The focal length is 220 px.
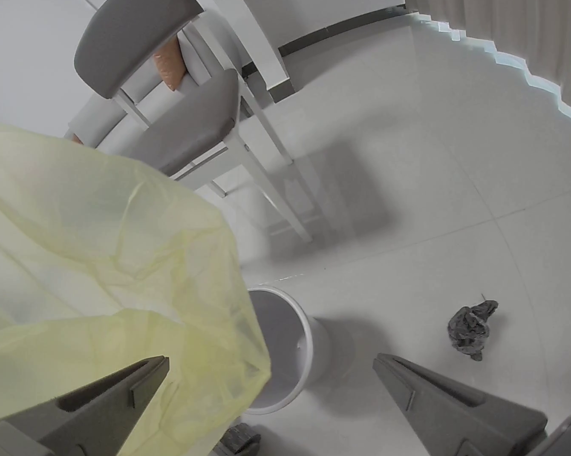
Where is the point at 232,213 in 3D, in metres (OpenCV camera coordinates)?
(-0.219, -0.062, 0.895)

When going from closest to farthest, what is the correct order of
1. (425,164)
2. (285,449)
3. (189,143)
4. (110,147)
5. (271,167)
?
(189,143) < (285,449) < (425,164) < (271,167) < (110,147)

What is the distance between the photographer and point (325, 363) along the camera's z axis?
1.389 feet

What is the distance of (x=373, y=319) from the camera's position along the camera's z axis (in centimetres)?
49.2

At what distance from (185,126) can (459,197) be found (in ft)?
2.316

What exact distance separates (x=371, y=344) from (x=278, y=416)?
30.6 cm

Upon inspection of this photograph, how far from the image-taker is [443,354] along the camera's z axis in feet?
1.263

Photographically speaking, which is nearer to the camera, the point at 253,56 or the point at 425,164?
the point at 425,164

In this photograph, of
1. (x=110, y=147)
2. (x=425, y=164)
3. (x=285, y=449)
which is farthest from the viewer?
(x=110, y=147)

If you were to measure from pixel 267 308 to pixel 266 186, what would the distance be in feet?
0.871

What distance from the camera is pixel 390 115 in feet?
2.583

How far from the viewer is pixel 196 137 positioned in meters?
0.339

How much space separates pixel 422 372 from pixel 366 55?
1545 millimetres

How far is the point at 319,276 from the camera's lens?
1.992 feet

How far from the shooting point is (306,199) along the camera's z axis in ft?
2.492

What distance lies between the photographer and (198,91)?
1.666 ft

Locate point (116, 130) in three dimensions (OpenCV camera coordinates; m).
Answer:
(-1.215, -0.748, 1.291)

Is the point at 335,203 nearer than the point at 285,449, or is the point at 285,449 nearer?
the point at 285,449

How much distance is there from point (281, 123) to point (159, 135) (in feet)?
2.353

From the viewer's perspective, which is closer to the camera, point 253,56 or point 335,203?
point 335,203

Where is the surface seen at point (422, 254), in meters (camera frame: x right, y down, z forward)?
(0.351, 0.060, 0.515)

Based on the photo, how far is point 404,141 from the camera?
703 millimetres

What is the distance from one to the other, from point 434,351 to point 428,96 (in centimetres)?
92.5
